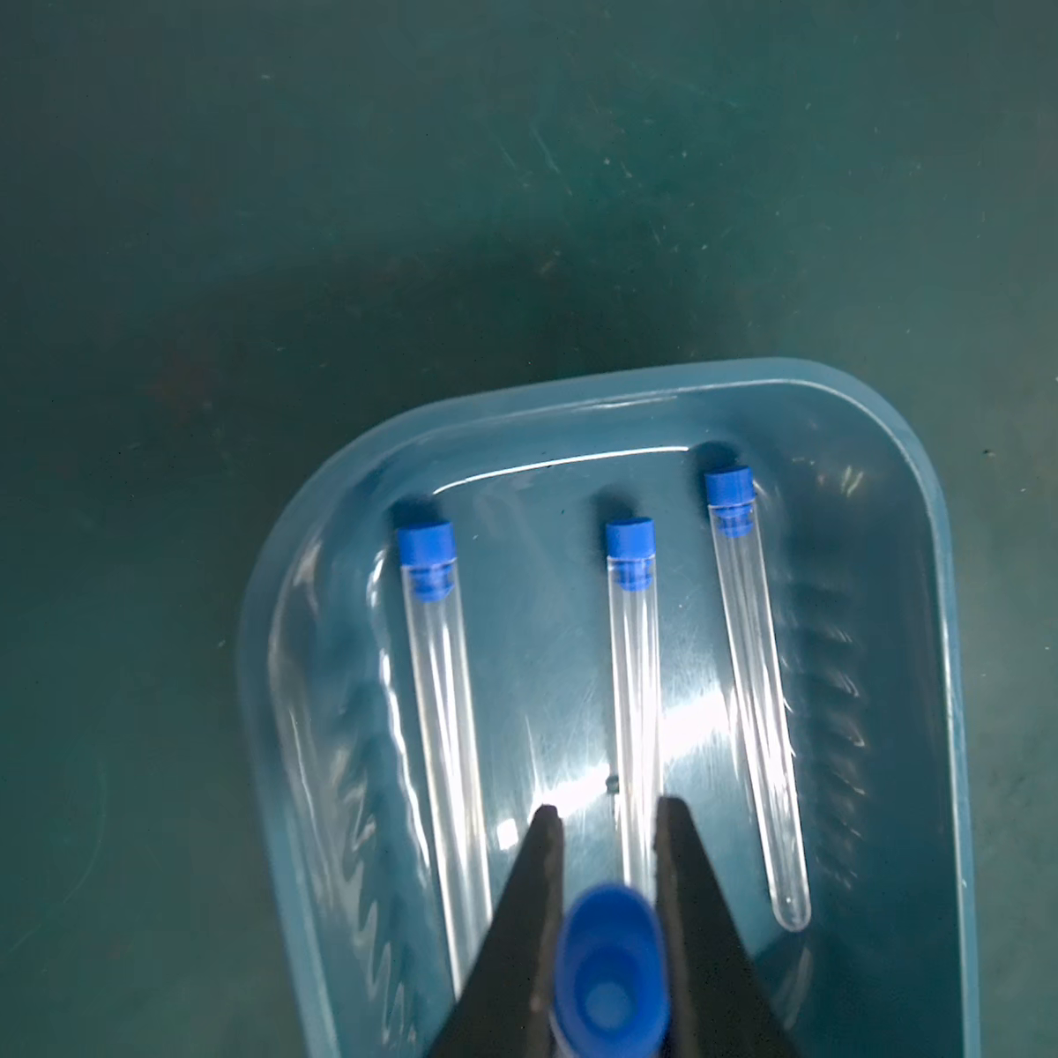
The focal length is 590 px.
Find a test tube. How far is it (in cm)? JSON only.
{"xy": [763, 714], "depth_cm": 20.7}
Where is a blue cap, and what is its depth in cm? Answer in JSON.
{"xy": [422, 541], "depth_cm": 16.4}
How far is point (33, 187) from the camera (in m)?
0.15
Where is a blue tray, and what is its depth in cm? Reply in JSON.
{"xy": [540, 460], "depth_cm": 18.0}
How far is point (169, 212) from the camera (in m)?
0.15
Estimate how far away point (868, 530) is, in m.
0.17
